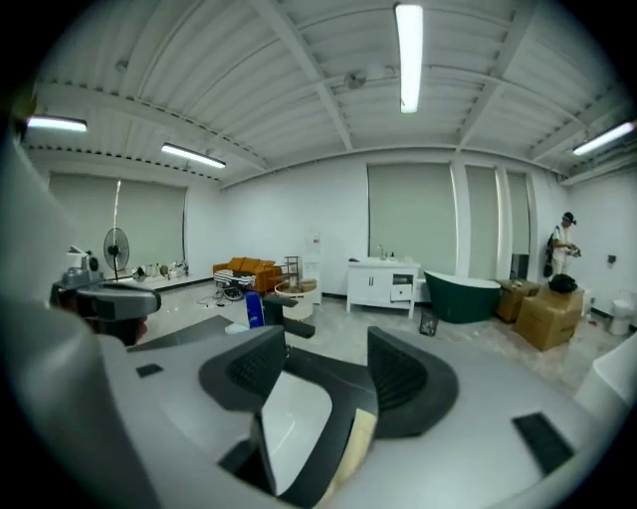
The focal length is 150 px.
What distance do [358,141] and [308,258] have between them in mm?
2352

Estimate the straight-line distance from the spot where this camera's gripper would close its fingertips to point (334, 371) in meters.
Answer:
0.35

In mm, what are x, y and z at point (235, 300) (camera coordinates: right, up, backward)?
(-1702, -918, -2605)

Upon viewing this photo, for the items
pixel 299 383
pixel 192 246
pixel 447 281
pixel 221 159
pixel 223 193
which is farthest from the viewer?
pixel 223 193

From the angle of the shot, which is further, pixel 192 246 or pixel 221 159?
pixel 192 246

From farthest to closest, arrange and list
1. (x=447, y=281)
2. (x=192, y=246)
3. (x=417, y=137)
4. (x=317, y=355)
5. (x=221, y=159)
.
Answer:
(x=192, y=246), (x=221, y=159), (x=417, y=137), (x=447, y=281), (x=317, y=355)

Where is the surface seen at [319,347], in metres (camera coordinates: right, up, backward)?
(-0.034, -1.020, -1.473)

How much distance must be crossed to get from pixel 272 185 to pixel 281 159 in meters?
0.67

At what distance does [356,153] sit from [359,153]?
61 mm

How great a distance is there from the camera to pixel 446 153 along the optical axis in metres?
2.04

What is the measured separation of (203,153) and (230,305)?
3.16 m

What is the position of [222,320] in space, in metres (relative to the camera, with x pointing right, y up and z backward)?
(-0.447, -0.299, -0.563)

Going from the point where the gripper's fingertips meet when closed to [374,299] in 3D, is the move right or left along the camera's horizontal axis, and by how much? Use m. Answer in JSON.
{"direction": "right", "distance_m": 0.785}

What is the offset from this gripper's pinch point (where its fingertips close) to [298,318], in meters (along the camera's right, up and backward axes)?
(-0.343, -0.858, -1.879)

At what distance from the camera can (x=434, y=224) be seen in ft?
7.58

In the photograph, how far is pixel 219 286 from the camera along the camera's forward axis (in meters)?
3.36

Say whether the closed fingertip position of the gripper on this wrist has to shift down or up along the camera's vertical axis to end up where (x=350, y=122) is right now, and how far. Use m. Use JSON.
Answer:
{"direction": "up", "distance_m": 2.128}

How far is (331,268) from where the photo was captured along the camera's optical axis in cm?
297.4

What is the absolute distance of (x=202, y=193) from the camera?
11.420 ft

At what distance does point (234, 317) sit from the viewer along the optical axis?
6.488ft

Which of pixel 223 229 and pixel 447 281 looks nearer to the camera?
pixel 447 281

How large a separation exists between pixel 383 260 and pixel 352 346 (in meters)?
1.47

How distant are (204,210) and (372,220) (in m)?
4.51

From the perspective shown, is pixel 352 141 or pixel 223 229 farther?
pixel 223 229

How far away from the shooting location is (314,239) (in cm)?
262.9

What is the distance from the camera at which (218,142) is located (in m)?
1.94

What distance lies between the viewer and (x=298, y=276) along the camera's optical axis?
315.7cm
